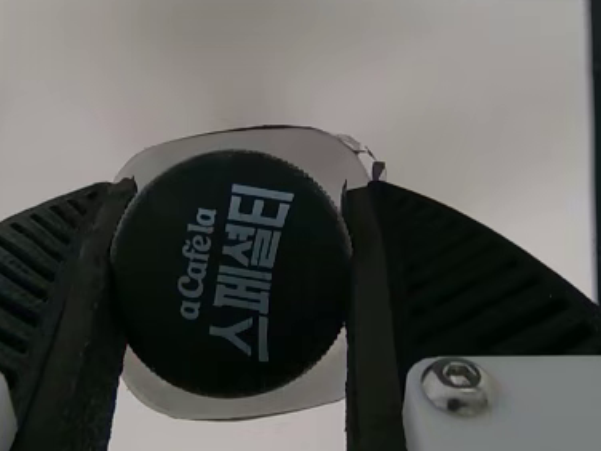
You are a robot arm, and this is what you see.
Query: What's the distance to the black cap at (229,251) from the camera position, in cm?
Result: 9.2 cm
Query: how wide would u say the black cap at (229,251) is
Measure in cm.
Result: 3.5 cm
